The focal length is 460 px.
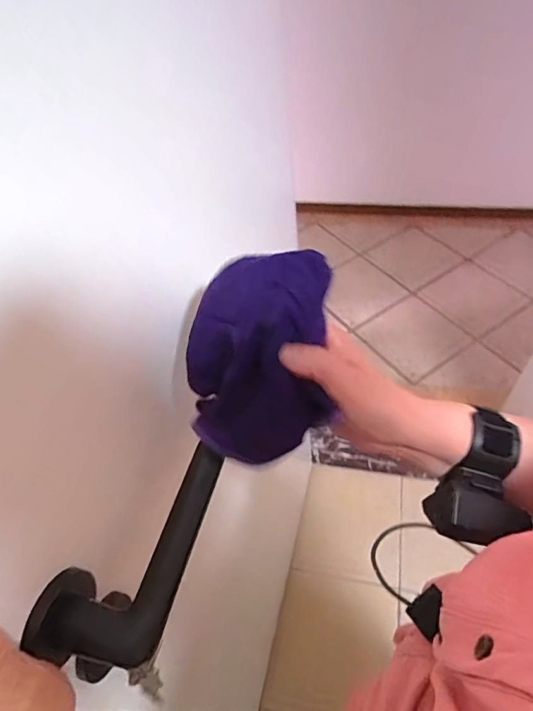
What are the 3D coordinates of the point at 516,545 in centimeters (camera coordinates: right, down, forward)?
(15.1, 11.5, 27.6)

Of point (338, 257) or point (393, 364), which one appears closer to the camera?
point (393, 364)

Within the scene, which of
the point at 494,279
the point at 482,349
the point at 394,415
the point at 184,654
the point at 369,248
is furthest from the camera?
the point at 369,248

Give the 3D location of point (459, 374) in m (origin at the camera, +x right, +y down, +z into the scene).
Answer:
(0.616, 0.059, 1.459)

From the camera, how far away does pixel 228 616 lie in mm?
804

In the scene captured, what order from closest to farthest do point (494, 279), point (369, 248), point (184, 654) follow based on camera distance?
point (184, 654) < point (494, 279) < point (369, 248)

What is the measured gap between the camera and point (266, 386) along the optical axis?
0.940 ft

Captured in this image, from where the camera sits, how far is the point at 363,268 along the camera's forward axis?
5.753 feet

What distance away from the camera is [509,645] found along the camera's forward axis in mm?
200

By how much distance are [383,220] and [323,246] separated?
0.27 m

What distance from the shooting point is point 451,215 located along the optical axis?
186.6 centimetres

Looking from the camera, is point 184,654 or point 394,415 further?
point 184,654

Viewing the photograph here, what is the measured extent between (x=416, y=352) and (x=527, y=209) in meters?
0.82

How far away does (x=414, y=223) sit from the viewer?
6.098ft

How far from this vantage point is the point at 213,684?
0.74 meters

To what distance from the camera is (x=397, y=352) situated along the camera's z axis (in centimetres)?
152.5

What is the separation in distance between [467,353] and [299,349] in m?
1.37

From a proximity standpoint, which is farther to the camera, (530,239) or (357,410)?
(530,239)

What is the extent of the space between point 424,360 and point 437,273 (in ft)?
1.38

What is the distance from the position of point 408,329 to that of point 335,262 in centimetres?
48.2

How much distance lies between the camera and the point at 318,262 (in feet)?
0.93

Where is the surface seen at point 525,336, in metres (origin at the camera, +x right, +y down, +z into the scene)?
(0.865, -0.062, 1.525)

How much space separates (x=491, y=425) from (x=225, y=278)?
0.694ft
